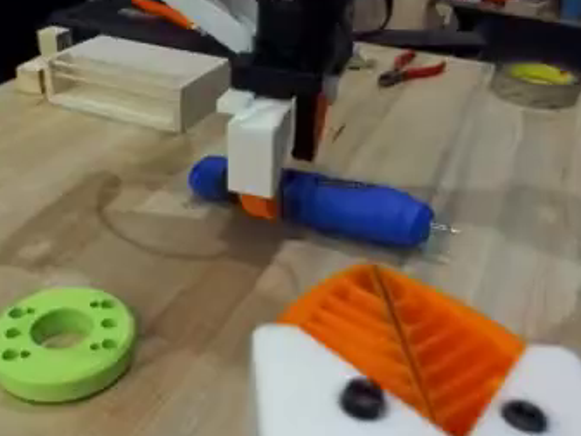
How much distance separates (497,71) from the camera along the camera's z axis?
2.783 ft

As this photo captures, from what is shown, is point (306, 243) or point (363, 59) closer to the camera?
point (306, 243)

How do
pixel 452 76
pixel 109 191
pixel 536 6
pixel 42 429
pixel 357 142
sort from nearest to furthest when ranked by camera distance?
pixel 42 429, pixel 109 191, pixel 357 142, pixel 452 76, pixel 536 6

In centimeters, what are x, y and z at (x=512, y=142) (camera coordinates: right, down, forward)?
(23.5, -8.0, 70.7)

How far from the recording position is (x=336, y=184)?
0.513 metres

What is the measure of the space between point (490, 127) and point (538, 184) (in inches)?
5.06

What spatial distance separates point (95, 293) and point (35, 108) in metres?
0.390

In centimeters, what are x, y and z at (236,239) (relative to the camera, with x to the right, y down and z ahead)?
(-4.5, 1.8, 50.9)

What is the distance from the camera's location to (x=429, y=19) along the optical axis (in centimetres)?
158.1

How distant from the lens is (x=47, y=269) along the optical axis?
45.5cm

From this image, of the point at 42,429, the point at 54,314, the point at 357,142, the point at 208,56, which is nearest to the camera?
the point at 42,429

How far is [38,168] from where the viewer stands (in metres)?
0.588

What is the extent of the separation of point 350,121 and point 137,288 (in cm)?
36.9

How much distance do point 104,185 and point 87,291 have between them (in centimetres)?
18.4

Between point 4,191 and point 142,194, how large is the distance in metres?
0.125

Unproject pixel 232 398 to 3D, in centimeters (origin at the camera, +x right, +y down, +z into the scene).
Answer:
(-3.4, 10.6, 36.6)

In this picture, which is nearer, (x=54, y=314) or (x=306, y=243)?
(x=54, y=314)

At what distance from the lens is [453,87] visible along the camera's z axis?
83.9 centimetres

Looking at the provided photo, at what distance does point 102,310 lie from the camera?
15.37 inches

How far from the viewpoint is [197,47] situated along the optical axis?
0.769m

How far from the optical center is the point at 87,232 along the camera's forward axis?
0.501 meters

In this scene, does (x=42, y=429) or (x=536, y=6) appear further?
(x=536, y=6)

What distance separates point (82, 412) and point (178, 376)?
6.1 cm
